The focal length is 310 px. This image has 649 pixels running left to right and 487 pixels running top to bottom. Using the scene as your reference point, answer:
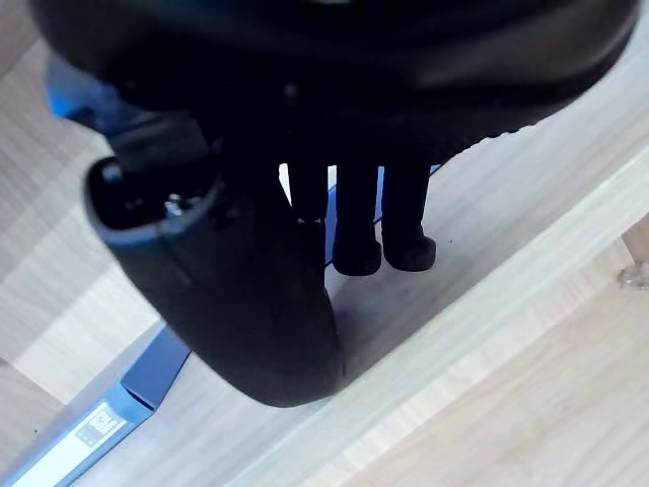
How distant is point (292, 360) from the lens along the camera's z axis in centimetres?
7.8

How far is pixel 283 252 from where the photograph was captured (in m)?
0.064

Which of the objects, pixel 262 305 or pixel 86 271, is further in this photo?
pixel 86 271

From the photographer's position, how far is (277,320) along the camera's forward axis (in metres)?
0.069

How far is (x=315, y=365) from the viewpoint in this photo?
0.085 meters

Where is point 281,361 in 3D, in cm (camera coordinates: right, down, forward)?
(-1.2, 2.8, 7.6)

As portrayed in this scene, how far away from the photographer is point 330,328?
8.7cm

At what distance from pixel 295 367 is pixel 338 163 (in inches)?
2.06

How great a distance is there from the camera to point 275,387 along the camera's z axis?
0.083m

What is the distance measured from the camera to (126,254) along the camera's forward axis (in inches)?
1.97

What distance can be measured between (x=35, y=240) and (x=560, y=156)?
1.815ft

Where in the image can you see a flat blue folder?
(152, 377)

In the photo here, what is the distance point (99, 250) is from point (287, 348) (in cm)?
44.2

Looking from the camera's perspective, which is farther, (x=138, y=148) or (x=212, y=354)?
(x=212, y=354)

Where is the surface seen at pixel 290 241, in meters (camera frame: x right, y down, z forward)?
(-0.009, -0.001, 0.067)

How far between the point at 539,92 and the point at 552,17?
0.44 inches

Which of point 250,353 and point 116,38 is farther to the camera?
point 250,353

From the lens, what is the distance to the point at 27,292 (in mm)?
411
